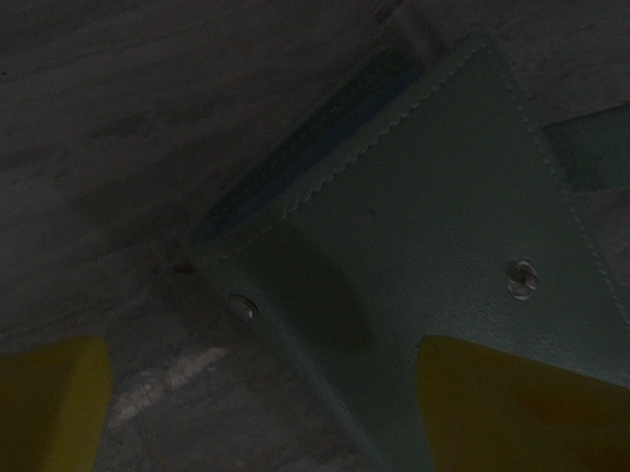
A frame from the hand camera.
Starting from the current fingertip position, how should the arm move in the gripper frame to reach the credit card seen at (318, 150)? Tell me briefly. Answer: The move is 1.2 centimeters right, 3.4 centimeters up and 2.8 centimeters forward.
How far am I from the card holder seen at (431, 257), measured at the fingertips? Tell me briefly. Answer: It's 4.2 centimeters.
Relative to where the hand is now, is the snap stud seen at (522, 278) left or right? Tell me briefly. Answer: Right, judging by the image.
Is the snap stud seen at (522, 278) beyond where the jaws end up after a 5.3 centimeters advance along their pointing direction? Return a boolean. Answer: false
